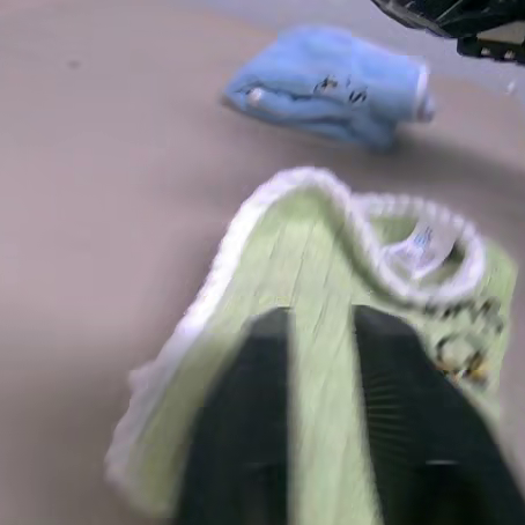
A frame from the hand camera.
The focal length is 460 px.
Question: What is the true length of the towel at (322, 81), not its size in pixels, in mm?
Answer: The true length of the towel at (322, 81), not its pixel size, is 159 millimetres.

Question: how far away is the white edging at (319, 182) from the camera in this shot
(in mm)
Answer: As far as I can tell, the white edging at (319, 182) is 193 millimetres from the camera.

